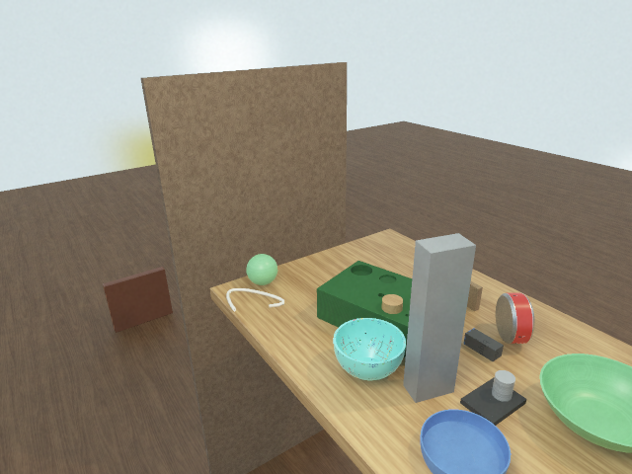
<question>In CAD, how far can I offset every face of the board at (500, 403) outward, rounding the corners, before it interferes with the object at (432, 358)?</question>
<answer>1.9 cm</answer>
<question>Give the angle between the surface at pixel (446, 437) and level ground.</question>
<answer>0°</answer>
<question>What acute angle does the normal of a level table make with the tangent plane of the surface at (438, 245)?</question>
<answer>89°</answer>
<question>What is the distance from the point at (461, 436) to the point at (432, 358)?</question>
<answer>10.4 cm</answer>
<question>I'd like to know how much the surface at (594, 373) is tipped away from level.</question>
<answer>53°</answer>
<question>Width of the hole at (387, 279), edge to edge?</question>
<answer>3.2 cm</answer>
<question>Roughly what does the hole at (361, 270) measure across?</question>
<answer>4.3 cm</answer>
